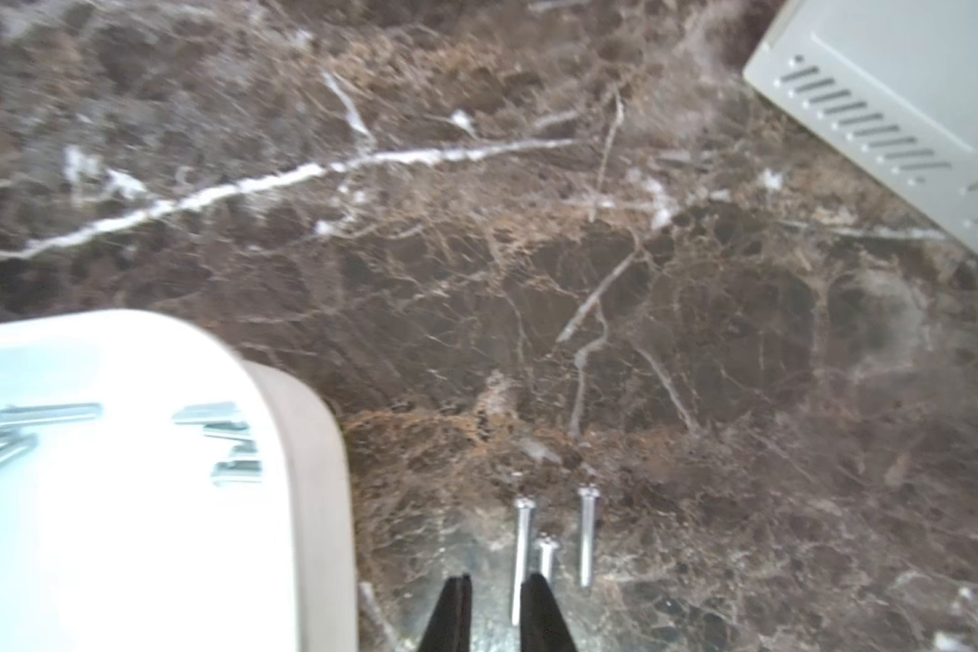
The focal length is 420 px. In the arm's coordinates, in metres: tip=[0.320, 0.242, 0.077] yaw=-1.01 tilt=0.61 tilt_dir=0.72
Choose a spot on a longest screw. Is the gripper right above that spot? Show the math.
Longest screw: pixel (521, 558)
Going straight down, the gripper lands at: (508, 534)
Gap right in the image ≈ 0.005 m
Gap up in the image ≈ -0.008 m
Image right, in the arm's axes = (cos(yaw), sin(yaw)) = (cos(-1.01), sin(-1.01)) = (0.532, -0.847)
Image up, in the arm's axes = (-sin(yaw), cos(yaw)) = (0.847, 0.532)
Move = gap right * image right + gap up * image up = 0.005 * (0.532, -0.847) + (-0.008) * (0.847, 0.532) = (-0.004, -0.008) m
New position = tip + move = (0.320, 0.242) + (-0.004, -0.008) = (0.316, 0.234) m
Distance to move = sqrt((-0.004)^2 + (-0.008)^2) = 0.009 m
Lined up (within 0.02 m)? 0.009 < 0.02, so yes
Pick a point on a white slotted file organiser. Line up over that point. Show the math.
White slotted file organiser: pixel (924, 122)
Going straight down, the gripper lands at: (508, 534)
Gap right in the image ≈ 0.135 m
Gap up in the image ≈ 0.129 m
Image right, in the arm's axes = (cos(yaw), sin(yaw)) = (cos(-1.01), sin(-1.01)) = (0.532, -0.847)
Image up, in the arm's axes = (-sin(yaw), cos(yaw)) = (0.847, 0.532)
Move = gap right * image right + gap up * image up = 0.135 * (0.532, -0.847) + 0.129 * (0.847, 0.532) = (0.181, -0.046) m
New position = tip + move = (0.320, 0.242) + (0.181, -0.046) = (0.501, 0.196) m
Distance to move = sqrt(0.181^2 + (-0.046)^2) = 0.187 m
Already lined up (within 0.02 m)? 0.187 >= 0.02, so no
